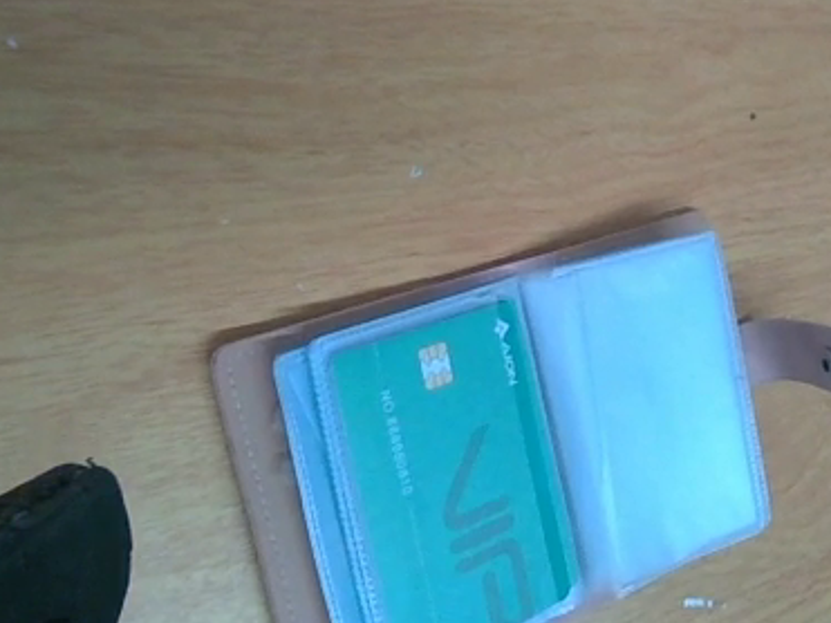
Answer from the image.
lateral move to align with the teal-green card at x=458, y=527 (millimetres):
left 20
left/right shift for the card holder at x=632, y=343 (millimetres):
right 27
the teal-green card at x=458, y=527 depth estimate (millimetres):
226
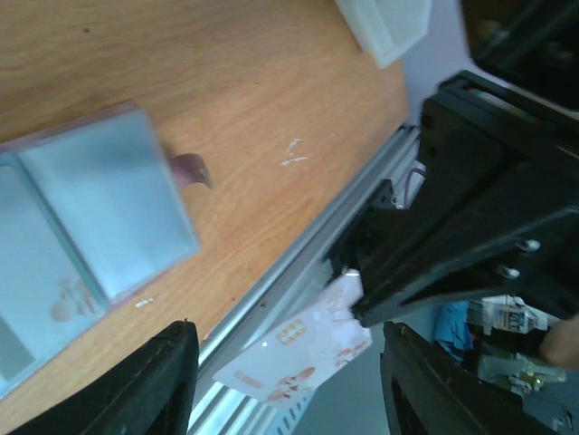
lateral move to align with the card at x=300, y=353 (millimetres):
right 4
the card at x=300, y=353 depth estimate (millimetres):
133
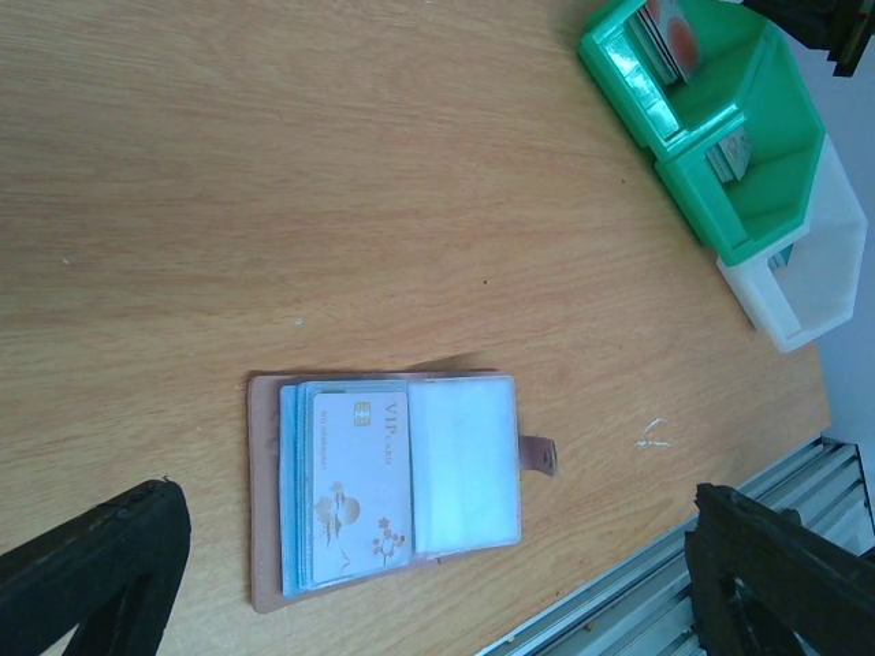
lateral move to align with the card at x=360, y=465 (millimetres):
left 38
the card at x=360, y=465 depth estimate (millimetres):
261
